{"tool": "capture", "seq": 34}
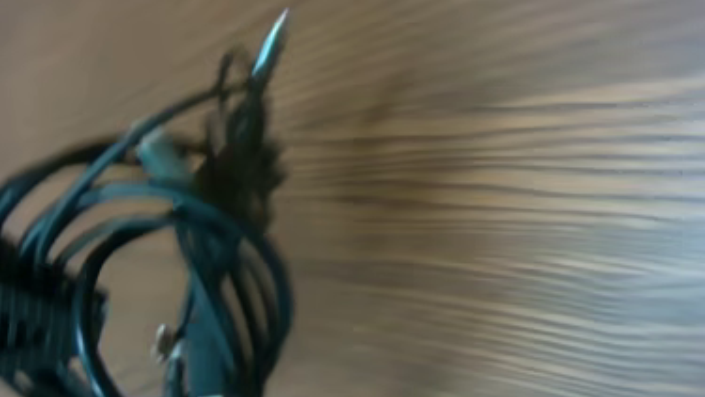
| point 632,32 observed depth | 238 mm |
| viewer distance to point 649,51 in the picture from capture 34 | 233 mm |
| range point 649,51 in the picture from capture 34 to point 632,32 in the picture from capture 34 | 10 mm |
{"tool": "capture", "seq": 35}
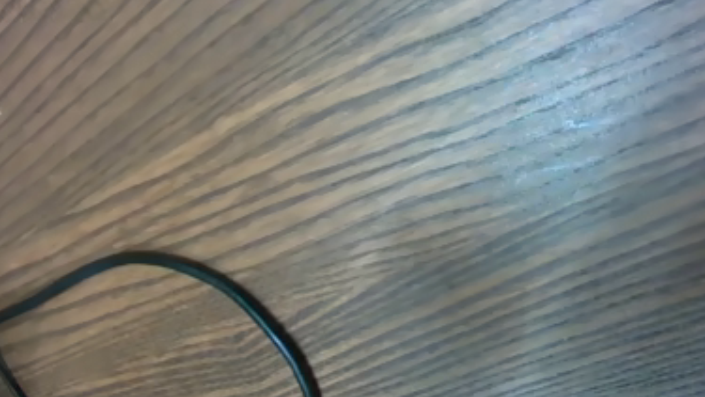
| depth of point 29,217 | 263 mm |
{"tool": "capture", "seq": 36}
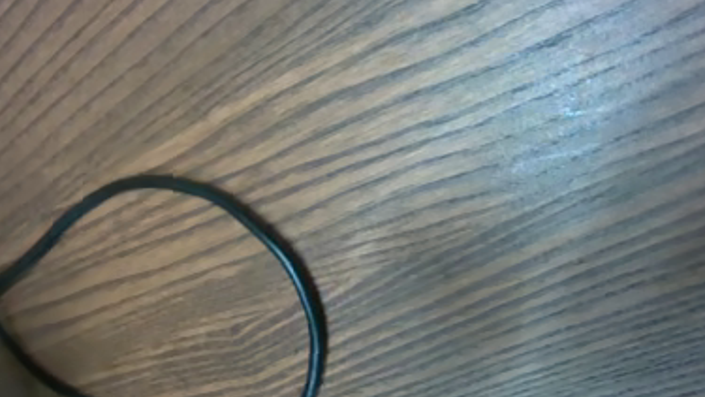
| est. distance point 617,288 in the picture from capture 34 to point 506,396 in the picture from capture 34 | 66 mm |
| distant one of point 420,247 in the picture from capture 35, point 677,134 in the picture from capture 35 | point 420,247 in the picture from capture 35 |
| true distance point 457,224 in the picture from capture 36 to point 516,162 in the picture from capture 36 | 25 mm |
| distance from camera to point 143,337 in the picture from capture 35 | 244 mm |
